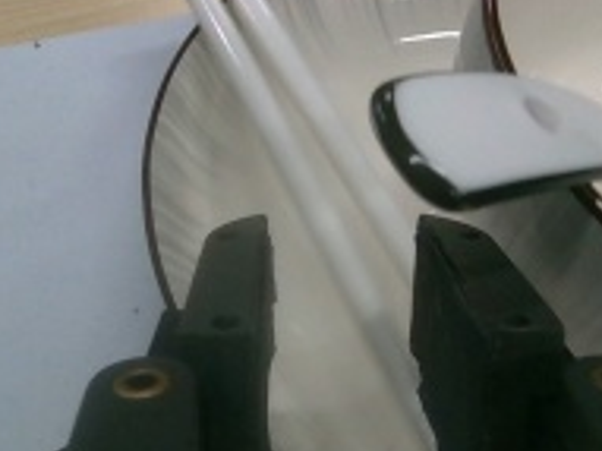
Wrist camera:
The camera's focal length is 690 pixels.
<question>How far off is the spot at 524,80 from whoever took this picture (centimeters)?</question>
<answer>approximately 8.3 centimeters</answer>
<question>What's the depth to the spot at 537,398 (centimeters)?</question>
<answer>approximately 7.1 centimeters</answer>
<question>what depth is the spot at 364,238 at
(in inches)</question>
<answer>approximately 6.1 inches</answer>
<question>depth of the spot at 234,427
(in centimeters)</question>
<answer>approximately 7.3 centimeters</answer>
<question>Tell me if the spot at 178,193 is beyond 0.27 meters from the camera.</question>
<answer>no</answer>
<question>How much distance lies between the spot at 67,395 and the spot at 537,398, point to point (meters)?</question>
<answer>approximately 0.101 meters</answer>
